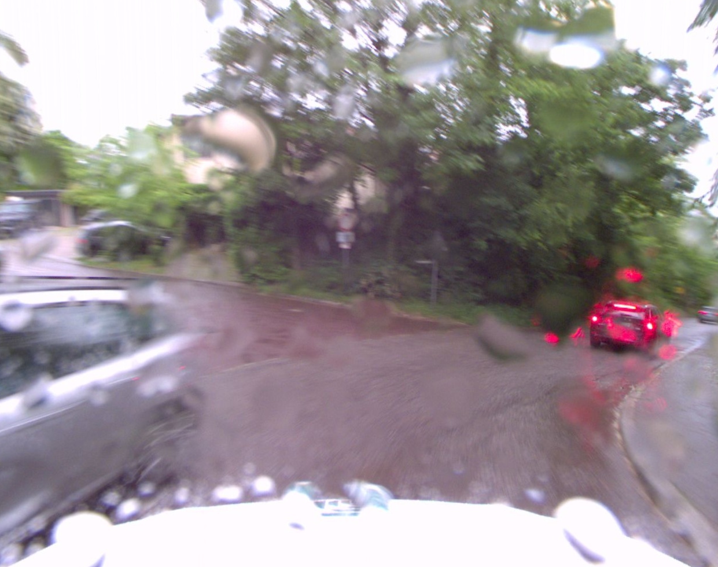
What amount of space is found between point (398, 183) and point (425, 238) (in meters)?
2.58

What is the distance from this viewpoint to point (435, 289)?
1973cm

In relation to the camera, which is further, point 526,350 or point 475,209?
point 475,209

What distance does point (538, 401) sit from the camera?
25.7 feet

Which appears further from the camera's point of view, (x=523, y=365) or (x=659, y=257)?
(x=659, y=257)

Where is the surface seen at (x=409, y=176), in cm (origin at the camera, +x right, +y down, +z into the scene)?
(158, -344, 1831)

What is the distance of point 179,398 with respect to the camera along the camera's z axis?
4.13 meters

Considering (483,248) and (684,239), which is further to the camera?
(684,239)

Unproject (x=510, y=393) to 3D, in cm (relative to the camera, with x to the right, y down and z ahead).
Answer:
(219, 158, 831)

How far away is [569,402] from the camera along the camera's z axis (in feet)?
25.9

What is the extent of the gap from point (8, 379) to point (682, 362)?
14637 millimetres

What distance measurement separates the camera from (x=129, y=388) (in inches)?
139

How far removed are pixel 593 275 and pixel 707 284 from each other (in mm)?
53447

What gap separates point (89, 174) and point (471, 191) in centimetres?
1409

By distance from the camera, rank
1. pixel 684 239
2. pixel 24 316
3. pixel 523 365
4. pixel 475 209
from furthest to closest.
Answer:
pixel 684 239
pixel 475 209
pixel 523 365
pixel 24 316

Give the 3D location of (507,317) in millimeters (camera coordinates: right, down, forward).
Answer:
(5568, 1262, 21581)

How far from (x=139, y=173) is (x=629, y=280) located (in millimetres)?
30586

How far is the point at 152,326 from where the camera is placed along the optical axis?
4112mm

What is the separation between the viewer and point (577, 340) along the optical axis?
18.3 meters

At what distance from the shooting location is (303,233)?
772 inches

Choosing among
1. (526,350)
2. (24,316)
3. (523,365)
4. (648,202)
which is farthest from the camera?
(648,202)

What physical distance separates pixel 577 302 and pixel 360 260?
53.0ft

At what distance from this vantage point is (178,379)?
414cm
